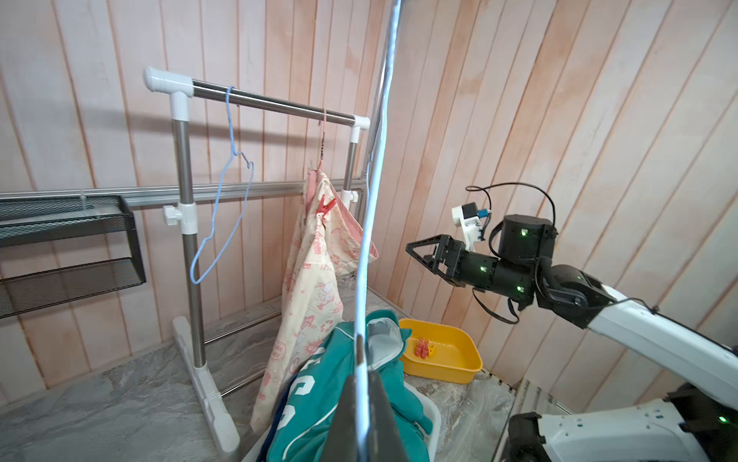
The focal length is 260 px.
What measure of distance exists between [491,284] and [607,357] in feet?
1.661

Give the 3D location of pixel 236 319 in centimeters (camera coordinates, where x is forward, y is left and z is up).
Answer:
(77.5, 37.9, -23.4)

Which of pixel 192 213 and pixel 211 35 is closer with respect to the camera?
pixel 192 213

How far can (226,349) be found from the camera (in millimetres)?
673

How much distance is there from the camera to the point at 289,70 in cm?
68.4

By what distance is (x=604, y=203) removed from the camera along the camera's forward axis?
60.7 centimetres

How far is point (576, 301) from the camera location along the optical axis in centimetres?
35.8

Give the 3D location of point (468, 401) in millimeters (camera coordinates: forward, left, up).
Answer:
(668, -274, -400)

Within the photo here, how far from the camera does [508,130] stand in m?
0.711

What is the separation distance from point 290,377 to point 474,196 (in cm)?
68.1

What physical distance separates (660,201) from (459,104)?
0.511 meters

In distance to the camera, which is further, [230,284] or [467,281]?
[230,284]

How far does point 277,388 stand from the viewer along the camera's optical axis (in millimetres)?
457

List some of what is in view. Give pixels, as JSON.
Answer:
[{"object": "light blue hanger", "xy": [369, 223]}]

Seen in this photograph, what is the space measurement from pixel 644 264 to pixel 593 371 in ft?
0.945

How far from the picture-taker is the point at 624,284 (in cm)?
60.7

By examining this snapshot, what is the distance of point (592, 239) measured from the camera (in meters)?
0.632

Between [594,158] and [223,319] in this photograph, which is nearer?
[594,158]
